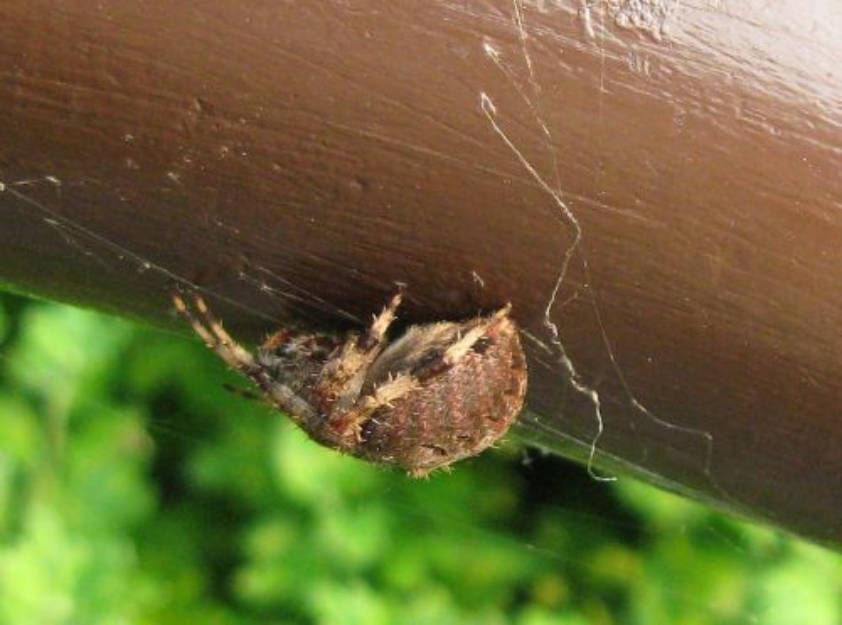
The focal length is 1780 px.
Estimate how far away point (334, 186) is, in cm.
8.5
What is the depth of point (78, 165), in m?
0.09
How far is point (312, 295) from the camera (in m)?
0.09
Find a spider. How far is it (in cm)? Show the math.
Location: (386, 384)
Endpoints: (177, 310), (521, 401)
Apparent span = √((521 − 177)² + (401 − 310)²) = 356 px
Real span ≈ 2.1 cm
Depth = focal length × real span ÷ apparent span = 1780 × 2.1 ÷ 356 = 10.5 cm
